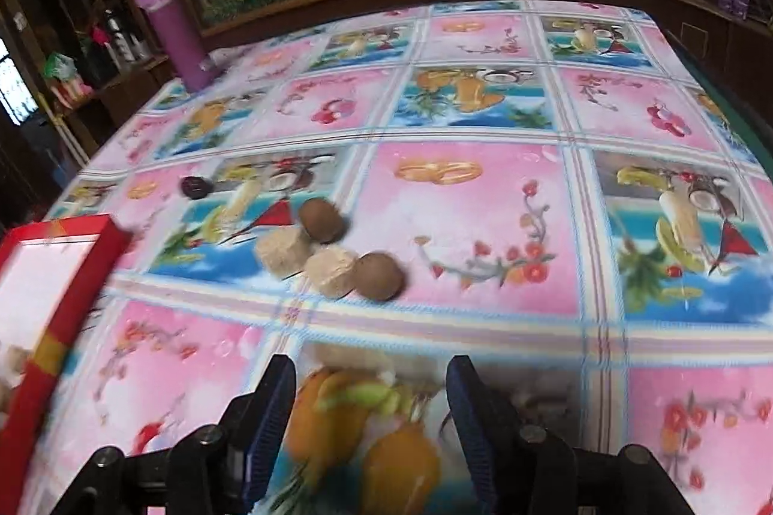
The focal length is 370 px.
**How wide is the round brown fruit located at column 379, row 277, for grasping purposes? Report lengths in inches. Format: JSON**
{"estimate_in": 0.9}

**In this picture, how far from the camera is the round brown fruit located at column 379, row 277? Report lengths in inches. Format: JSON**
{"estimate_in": 6.4}

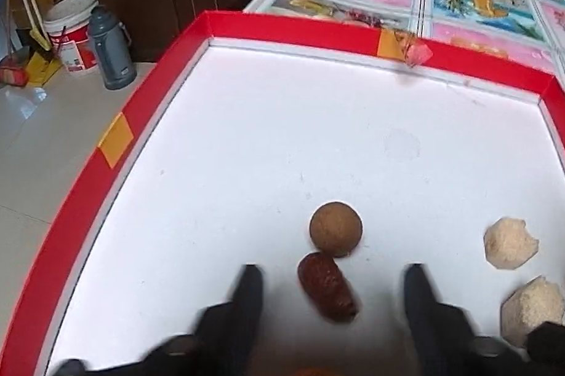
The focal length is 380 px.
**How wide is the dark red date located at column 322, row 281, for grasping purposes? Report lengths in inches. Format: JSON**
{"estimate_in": 0.6}

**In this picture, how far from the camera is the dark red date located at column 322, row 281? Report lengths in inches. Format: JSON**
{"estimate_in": 5.3}

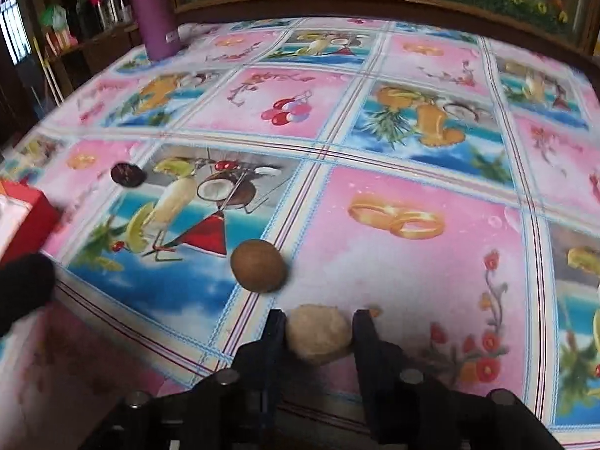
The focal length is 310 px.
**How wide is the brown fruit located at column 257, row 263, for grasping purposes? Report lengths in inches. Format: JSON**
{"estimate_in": 0.9}

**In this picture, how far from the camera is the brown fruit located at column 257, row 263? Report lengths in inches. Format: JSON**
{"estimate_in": 4.9}

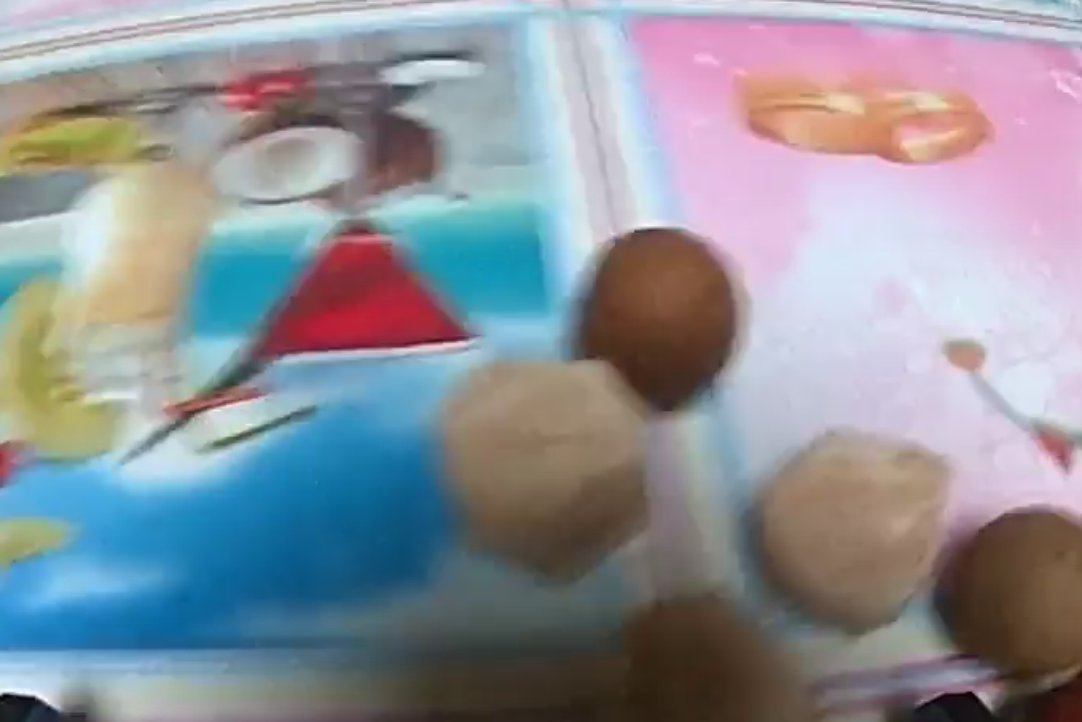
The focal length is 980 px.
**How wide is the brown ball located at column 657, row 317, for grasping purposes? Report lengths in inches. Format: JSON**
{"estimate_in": 0.8}

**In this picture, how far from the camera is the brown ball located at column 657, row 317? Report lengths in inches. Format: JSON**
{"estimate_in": 4.8}

